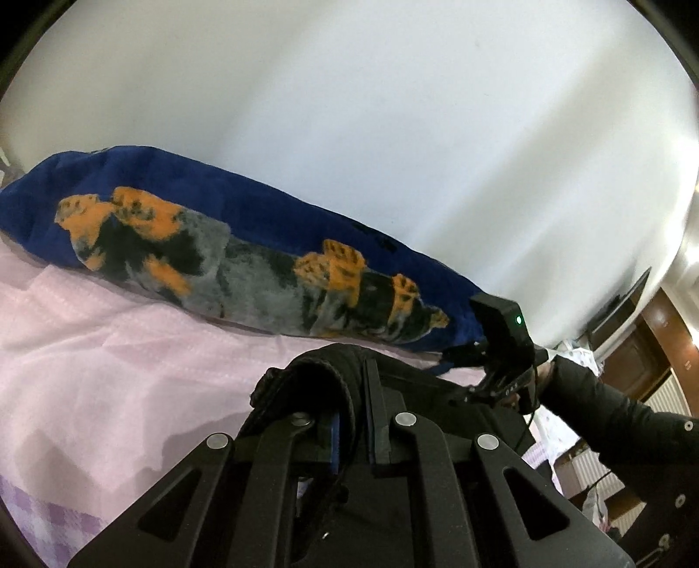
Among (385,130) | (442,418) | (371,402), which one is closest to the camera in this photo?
(371,402)

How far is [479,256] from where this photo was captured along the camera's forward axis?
20.12 inches

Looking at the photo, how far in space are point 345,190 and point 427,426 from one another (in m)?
0.34

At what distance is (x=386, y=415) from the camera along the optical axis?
82mm

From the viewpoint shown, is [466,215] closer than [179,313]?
No

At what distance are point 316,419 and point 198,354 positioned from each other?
153mm

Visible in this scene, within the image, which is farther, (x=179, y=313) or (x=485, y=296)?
(x=485, y=296)

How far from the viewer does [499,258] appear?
53.3 centimetres

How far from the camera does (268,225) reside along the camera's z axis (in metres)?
0.21

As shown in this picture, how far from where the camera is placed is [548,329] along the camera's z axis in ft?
3.08

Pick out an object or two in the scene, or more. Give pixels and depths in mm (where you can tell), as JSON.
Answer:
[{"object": "blue blanket", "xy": [219, 210], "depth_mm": 189}, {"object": "white wall", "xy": [393, 153], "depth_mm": 327}, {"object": "pale pink sheet", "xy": [109, 372]}, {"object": "thick hemmed band", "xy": [306, 380]}]

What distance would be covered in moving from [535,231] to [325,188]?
0.49 metres

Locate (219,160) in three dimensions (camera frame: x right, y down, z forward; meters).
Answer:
(-0.160, -0.164, 0.272)

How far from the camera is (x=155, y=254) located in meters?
0.16

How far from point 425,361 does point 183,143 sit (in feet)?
1.56

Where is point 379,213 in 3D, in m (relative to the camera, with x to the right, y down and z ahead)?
(0.044, -0.123, 0.389)

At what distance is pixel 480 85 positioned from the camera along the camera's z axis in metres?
0.27

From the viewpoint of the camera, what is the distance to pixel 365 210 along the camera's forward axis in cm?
38.1
